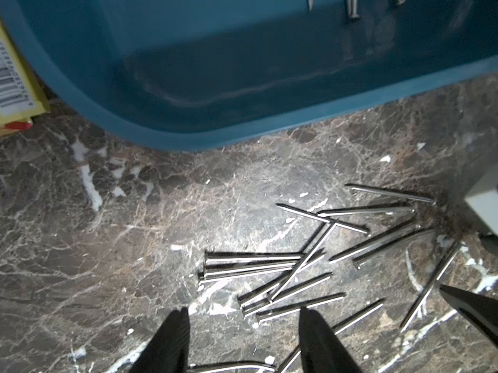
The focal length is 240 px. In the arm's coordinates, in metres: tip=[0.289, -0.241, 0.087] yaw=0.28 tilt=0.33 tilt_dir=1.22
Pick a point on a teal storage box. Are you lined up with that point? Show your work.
Teal storage box: at (242, 49)
Going straight down, the gripper lands at: (224, 241)
Error right in the picture ≈ 0.011 m
Error up in the picture ≈ 0.110 m
Picture right, in the arm's axes = (cos(yaw), sin(yaw)) = (cos(0.28), sin(0.28)) = (0.961, 0.276)
Picture up, in the arm's axes = (-sin(yaw), cos(yaw)) = (-0.276, 0.961)
Move = error right × picture right + error up × picture up = 0.011 × (0.961, 0.276) + 0.110 × (-0.276, 0.961) = (-0.020, 0.109) m
New position = tip + move = (0.289, -0.241) + (-0.020, 0.109) = (0.269, -0.132) m
Length of the move = √((-0.020)² + 0.109²) = 0.111 m
Lined up (within 0.02 m)? 0.111 ≥ 0.02, so no
